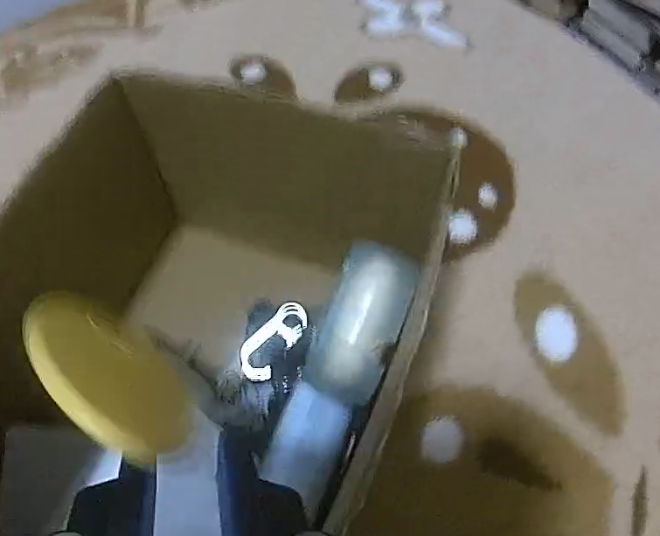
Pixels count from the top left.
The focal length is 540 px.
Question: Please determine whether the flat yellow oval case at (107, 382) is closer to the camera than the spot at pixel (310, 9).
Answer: yes

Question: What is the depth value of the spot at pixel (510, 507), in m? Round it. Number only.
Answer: 0.22

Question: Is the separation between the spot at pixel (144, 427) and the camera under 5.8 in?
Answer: yes

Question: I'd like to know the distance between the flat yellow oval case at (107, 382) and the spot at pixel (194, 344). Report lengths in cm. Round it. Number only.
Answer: 13

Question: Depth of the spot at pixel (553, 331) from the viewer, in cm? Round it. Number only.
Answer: 26

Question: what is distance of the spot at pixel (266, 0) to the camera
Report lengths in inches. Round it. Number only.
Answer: 17

